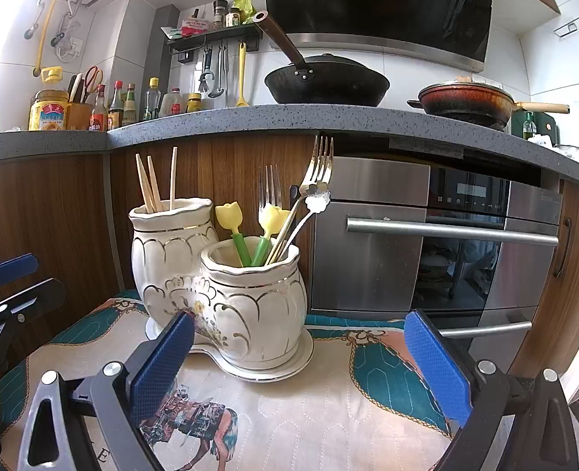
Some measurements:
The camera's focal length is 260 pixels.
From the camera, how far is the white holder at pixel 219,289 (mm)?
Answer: 183
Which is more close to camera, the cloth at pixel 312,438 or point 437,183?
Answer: cloth at pixel 312,438
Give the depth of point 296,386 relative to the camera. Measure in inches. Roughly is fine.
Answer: 8
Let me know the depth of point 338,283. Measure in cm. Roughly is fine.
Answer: 47
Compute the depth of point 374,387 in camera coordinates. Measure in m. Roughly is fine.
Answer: 0.20
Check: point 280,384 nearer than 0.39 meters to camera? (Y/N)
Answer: Y.
